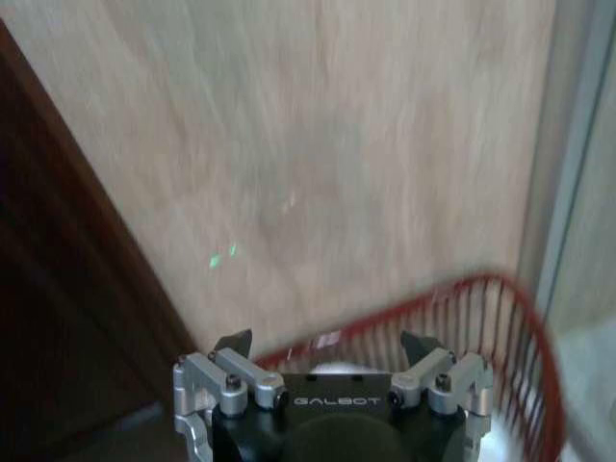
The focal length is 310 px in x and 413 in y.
Depth of point [273, 344] from the viewer in inches? Roughly is fine. Leave out the unit.
18

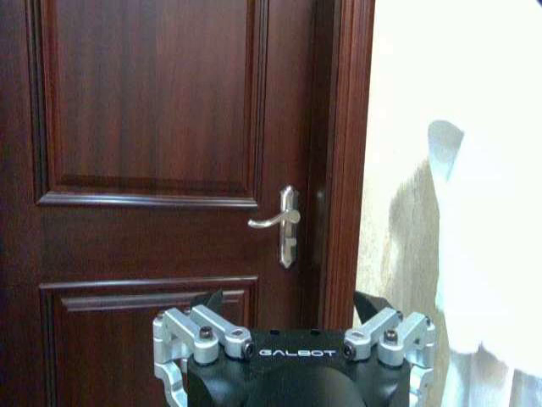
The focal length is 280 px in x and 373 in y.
Depth of point [378, 186] from the viewer in inches? Roughly is fine. Leave out the unit.
24

